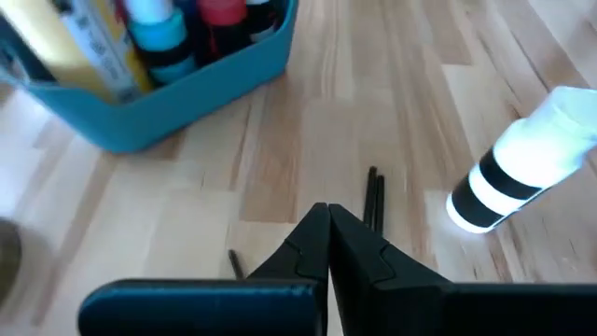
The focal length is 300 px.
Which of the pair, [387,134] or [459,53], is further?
[459,53]

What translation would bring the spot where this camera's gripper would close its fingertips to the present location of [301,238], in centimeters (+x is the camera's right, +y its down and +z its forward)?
(-1.0, -0.2, -3.2)

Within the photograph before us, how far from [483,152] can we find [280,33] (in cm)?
18.4

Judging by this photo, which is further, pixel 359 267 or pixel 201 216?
pixel 201 216

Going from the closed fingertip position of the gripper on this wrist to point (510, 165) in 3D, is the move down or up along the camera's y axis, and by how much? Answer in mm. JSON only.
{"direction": "up", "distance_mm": 21}

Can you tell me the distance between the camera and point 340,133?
0.798ft

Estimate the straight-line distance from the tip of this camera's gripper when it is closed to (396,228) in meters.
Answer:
0.106

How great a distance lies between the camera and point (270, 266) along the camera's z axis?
2.50 inches

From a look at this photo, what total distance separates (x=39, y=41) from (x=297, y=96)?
17.2cm

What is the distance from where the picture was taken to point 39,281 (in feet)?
0.571

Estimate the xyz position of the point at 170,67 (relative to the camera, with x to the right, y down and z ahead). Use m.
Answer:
(-0.088, -0.069, 0.203)

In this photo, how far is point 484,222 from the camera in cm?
18.3

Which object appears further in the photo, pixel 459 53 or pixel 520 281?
pixel 459 53

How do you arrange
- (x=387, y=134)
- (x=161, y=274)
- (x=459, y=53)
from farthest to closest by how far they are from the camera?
1. (x=459, y=53)
2. (x=387, y=134)
3. (x=161, y=274)

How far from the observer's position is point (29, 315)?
0.164 metres

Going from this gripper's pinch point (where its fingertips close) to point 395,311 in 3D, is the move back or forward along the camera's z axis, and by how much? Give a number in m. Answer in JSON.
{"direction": "back", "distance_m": 0.060}

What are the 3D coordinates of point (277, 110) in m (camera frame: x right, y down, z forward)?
(-0.019, -0.050, 0.255)

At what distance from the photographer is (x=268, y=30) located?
23.6 cm

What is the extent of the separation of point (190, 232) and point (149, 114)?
3.27 inches

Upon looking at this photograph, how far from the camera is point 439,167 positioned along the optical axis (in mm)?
227

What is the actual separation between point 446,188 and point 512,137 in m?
0.075

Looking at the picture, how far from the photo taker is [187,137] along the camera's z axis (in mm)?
236

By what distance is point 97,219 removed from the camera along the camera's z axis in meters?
0.196

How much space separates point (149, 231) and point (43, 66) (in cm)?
12.8

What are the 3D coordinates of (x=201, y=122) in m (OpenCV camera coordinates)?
(-0.080, -0.039, 0.245)

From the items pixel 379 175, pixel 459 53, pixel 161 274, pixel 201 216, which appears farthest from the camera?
pixel 459 53

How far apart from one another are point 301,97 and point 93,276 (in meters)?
0.197
